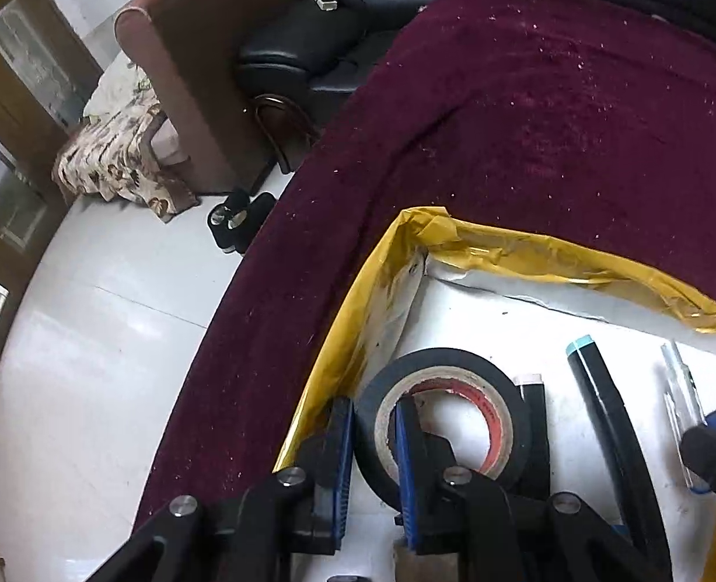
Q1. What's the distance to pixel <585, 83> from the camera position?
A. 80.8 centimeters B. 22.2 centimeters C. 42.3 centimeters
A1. B

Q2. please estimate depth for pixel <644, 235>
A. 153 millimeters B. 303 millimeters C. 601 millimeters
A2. A

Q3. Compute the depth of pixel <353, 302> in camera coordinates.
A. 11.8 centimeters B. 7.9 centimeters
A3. A

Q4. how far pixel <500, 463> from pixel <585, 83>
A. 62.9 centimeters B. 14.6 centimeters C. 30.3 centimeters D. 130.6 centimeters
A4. C

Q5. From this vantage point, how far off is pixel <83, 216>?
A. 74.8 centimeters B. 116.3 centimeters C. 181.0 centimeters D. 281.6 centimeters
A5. C

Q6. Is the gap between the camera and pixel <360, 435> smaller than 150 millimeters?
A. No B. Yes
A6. B

